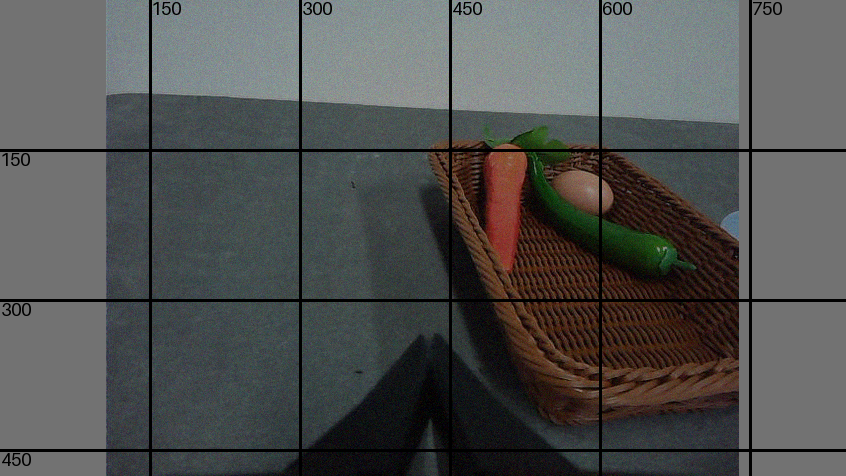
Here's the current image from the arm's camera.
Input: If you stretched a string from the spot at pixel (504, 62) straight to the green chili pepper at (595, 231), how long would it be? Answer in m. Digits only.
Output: 0.431
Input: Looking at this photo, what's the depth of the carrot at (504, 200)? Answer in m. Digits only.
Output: 0.367
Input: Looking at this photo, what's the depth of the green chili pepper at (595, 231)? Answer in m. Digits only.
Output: 0.372
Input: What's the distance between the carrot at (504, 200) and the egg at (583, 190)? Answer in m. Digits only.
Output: 0.091
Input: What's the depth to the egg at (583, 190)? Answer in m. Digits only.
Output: 0.411
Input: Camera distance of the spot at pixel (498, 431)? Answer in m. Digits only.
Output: 0.076
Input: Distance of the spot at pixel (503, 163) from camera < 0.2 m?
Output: No.
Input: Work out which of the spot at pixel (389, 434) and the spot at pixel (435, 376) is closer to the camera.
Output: spot at pixel (389, 434)
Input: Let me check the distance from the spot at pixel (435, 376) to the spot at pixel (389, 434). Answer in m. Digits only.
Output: 0.029
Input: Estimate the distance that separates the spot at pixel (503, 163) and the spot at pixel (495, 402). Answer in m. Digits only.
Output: 0.321
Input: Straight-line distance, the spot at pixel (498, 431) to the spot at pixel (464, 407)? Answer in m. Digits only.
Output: 0.009
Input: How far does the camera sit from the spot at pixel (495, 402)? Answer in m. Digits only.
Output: 0.085
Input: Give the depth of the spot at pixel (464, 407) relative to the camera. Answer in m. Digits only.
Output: 0.083
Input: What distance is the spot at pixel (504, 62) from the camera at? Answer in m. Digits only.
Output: 0.708
